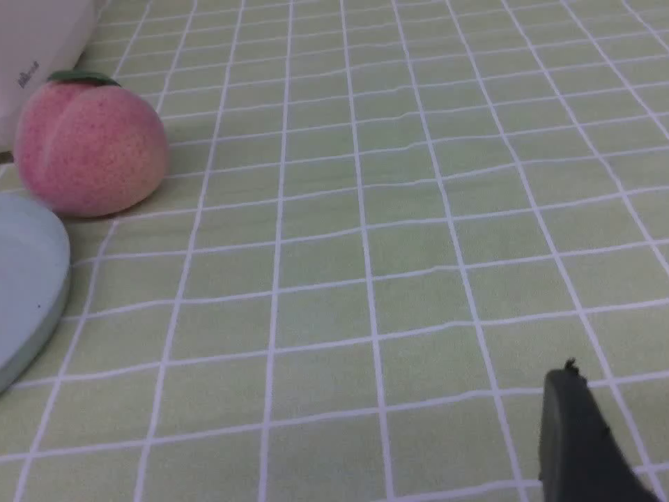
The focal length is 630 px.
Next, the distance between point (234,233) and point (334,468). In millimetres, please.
About 163 mm apart.

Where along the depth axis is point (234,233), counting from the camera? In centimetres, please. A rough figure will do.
Somewhere near 36 cm.

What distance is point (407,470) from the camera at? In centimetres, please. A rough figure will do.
About 24 cm.

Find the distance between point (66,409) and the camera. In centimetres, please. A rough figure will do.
I'd estimate 29 cm.

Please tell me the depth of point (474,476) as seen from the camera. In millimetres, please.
The depth is 229 mm.

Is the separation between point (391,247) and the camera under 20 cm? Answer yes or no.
No.

